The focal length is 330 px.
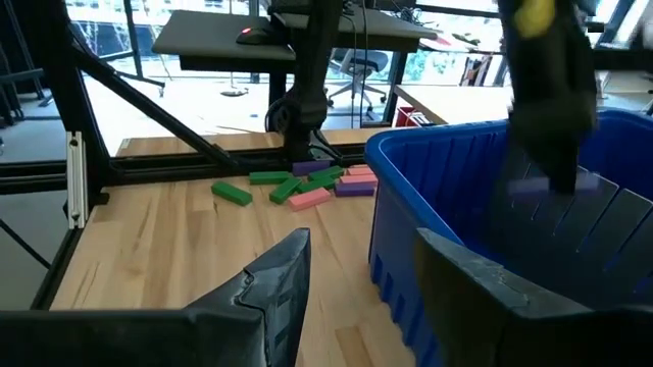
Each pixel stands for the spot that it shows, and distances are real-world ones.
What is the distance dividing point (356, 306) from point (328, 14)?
432 millimetres

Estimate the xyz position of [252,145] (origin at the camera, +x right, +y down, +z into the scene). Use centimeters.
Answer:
(-18.5, -8.9, 76.0)

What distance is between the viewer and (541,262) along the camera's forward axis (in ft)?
1.474

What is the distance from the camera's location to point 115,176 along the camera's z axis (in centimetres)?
57.3

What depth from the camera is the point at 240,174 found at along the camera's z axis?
0.645 metres

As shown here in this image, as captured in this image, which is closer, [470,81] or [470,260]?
[470,260]

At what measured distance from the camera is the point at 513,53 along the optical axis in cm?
28.1

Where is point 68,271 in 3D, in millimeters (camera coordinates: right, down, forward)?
(-345, 115, 426)

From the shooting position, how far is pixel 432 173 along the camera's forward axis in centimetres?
44.7

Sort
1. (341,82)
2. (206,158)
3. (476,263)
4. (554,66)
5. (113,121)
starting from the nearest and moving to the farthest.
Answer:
(476,263), (554,66), (206,158), (113,121), (341,82)

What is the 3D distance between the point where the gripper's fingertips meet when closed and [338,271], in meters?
0.383

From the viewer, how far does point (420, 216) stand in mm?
282

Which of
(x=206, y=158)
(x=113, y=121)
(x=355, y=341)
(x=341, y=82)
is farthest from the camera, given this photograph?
(x=341, y=82)

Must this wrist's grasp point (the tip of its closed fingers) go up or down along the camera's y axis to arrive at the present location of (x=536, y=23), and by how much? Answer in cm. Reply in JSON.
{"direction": "up", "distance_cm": 14.8}

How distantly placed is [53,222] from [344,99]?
293.7 centimetres

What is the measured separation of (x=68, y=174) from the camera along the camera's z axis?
1.649ft

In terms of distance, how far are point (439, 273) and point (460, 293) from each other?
1.1 cm

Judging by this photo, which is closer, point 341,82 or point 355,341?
point 355,341

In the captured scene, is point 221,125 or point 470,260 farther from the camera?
point 221,125

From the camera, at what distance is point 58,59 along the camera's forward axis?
0.454 m

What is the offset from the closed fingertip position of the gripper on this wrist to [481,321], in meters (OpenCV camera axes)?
(0.019, 0.009, -0.044)

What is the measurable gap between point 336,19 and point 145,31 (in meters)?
3.066

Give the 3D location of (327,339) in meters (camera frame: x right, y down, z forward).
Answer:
(-0.007, 0.184, 0.388)

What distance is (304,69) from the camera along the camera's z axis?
1.875 feet

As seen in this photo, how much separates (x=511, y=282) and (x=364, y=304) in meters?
0.393

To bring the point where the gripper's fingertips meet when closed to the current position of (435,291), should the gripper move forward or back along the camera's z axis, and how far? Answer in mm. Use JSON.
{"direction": "back", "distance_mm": 23}

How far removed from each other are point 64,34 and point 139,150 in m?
0.280
